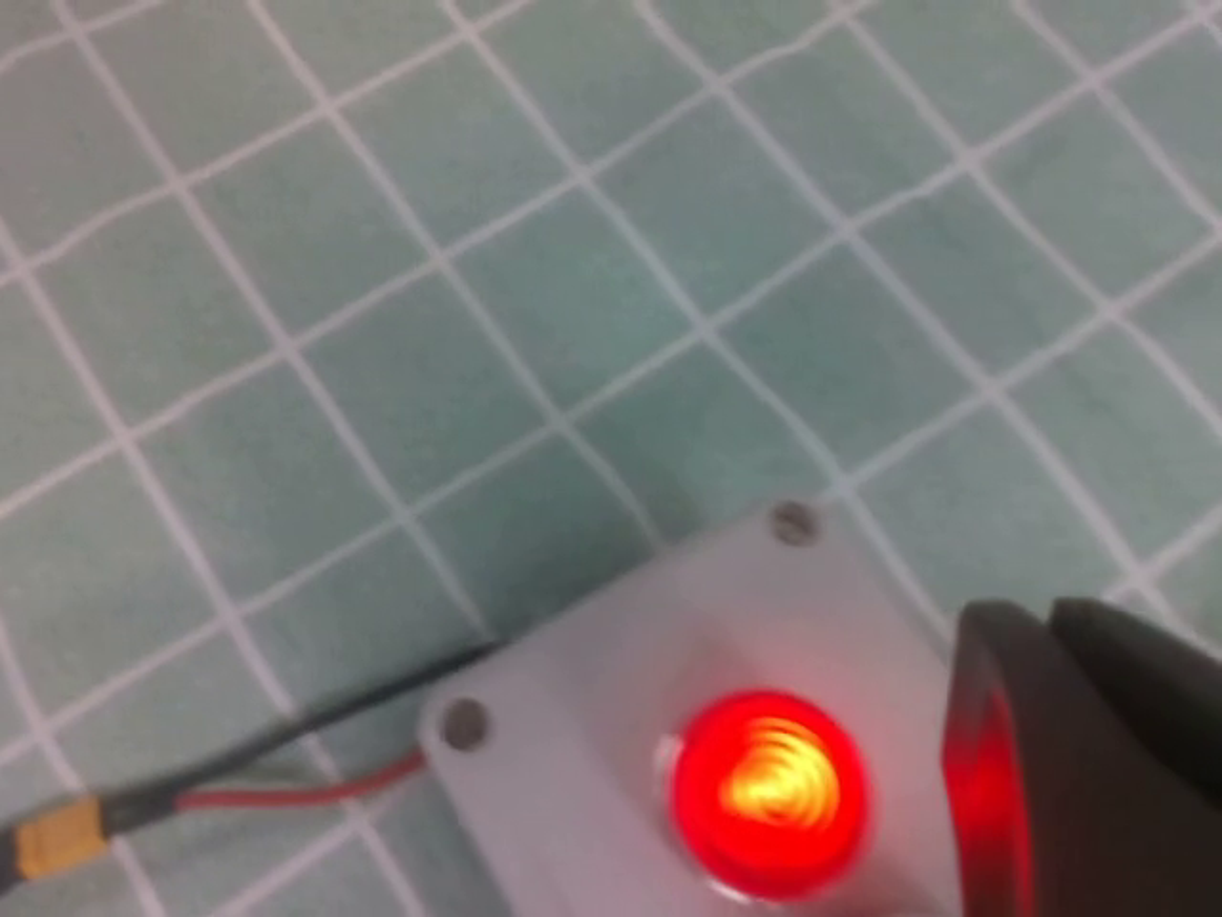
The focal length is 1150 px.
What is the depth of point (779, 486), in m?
0.247
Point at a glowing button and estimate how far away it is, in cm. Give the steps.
Pixel: (770, 789)
Edges: (671, 796), (867, 796)
Size in the image = 867 − 671 = 196 px
Actual size ≈ 2.6 cm
Distance = focal length × actual size ÷ size in the image = 1150 × 2.6 ÷ 196 = 15.3 cm
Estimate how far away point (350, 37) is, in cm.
28.5
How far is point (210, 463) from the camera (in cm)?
24.8
